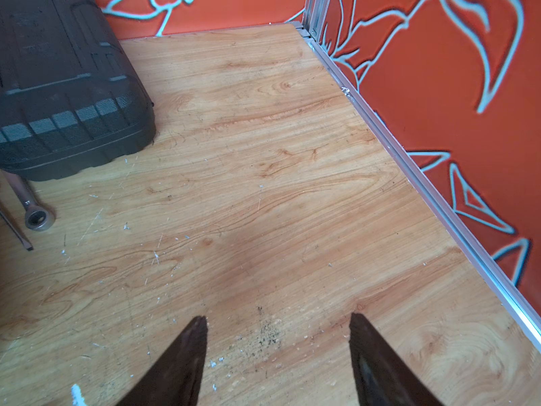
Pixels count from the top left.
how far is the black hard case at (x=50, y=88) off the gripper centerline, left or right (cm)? left by 20.7
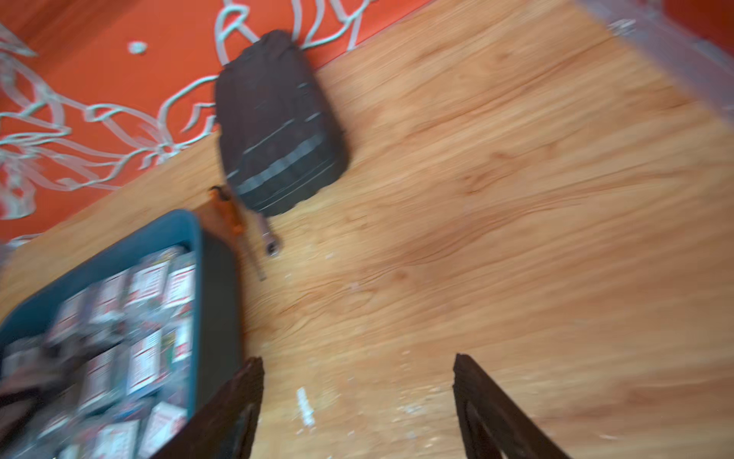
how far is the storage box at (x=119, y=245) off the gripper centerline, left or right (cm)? left by 28.4
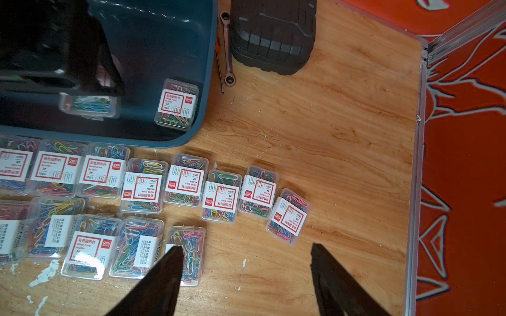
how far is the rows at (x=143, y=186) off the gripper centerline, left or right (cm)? left by 14.5
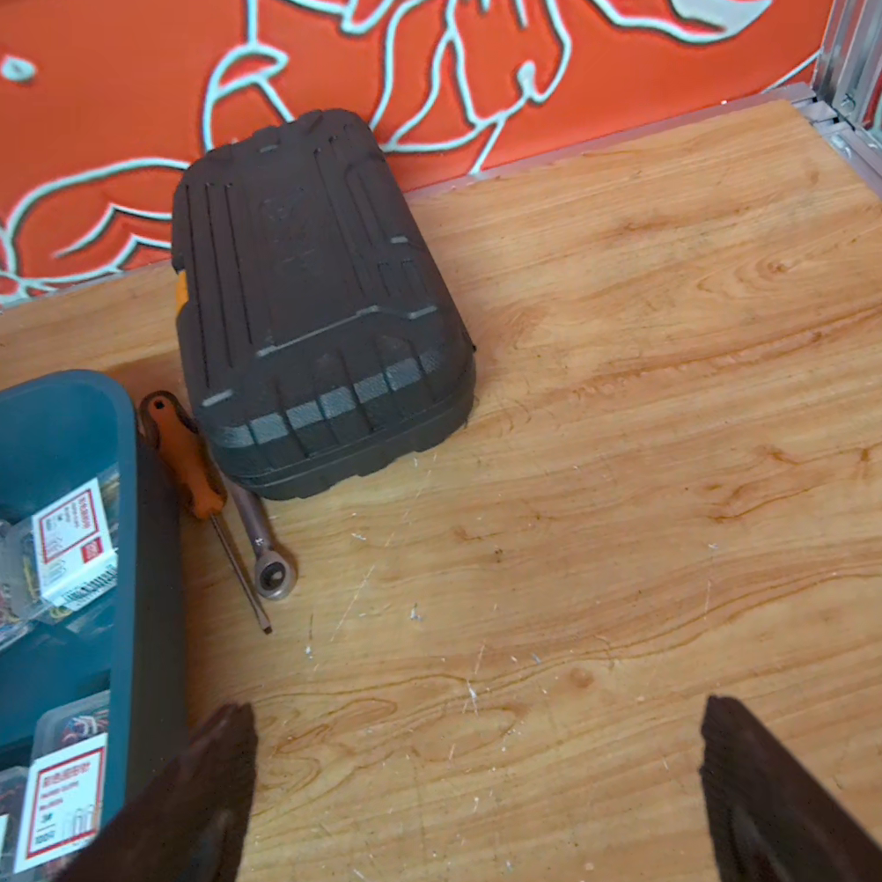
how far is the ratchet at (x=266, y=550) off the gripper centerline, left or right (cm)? left by 11.2
